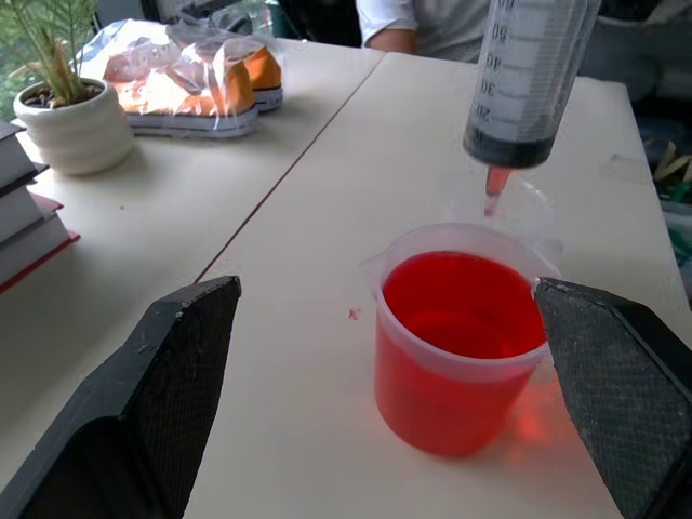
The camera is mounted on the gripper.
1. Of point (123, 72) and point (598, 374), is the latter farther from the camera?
No
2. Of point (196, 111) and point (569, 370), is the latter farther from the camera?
No
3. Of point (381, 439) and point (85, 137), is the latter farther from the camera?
Yes
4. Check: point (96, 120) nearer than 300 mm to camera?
No
